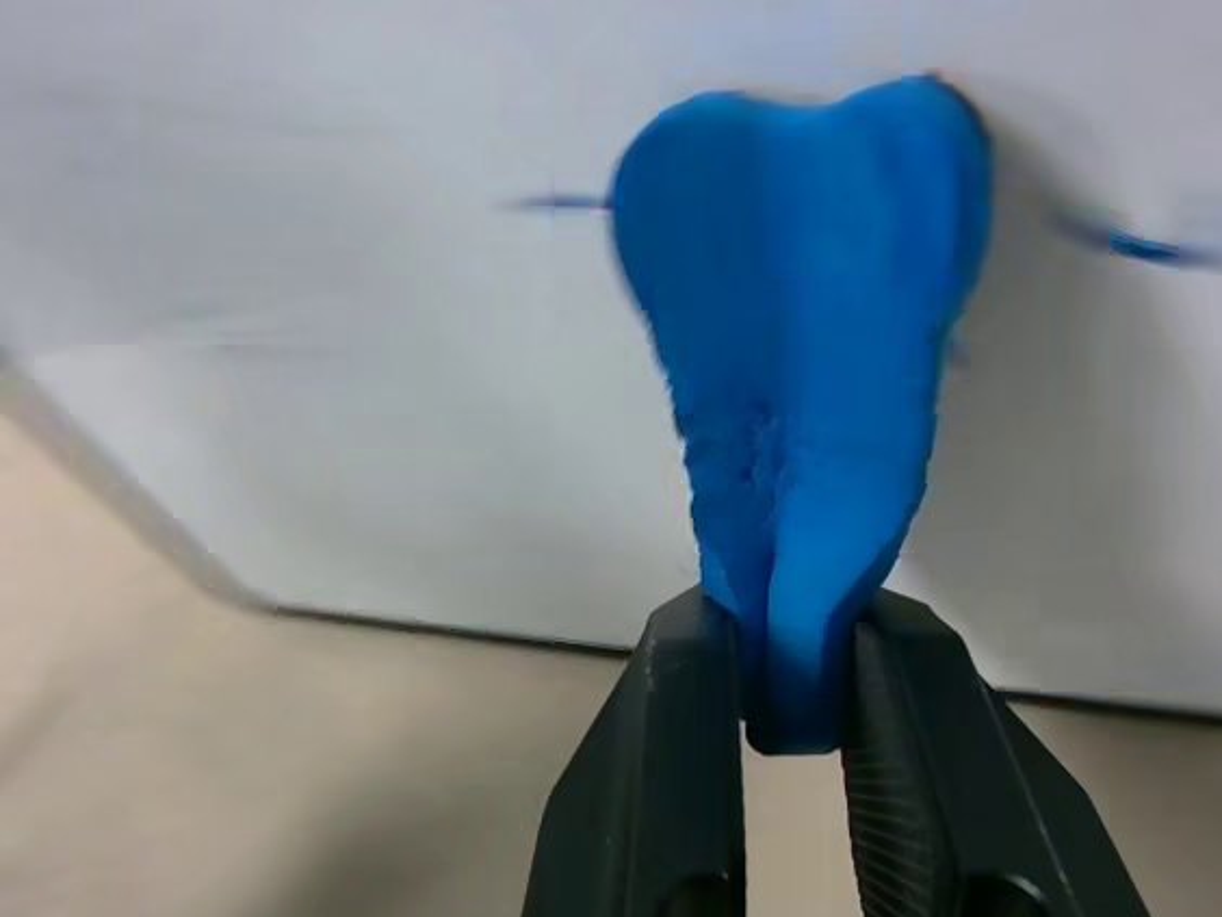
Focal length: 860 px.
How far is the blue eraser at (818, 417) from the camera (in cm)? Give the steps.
Real size ≈ 5.7 cm
Opposite edges: (793, 106), (842, 700)
Size in the image = sqrt((842 - 793)^2 + (700 - 106)^2) = 596 px
Depth = focal length * real size / size in the image = 860 * 5.7 / 596 = 8.2 cm
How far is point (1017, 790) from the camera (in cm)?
6.5
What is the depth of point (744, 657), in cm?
8.6
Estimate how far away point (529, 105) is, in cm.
8.9
